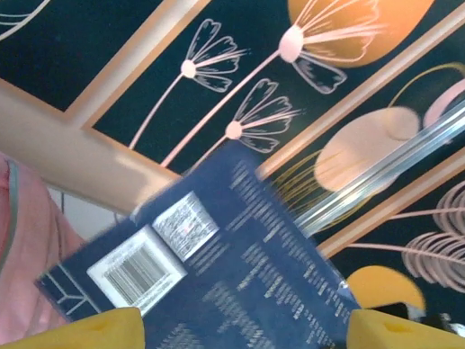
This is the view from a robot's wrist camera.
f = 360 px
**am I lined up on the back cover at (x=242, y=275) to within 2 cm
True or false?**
False.

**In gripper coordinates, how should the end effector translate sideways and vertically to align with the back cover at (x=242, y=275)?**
Left: 0.001 m / down: 0.045 m.

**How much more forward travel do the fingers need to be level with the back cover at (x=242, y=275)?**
0.077 m.

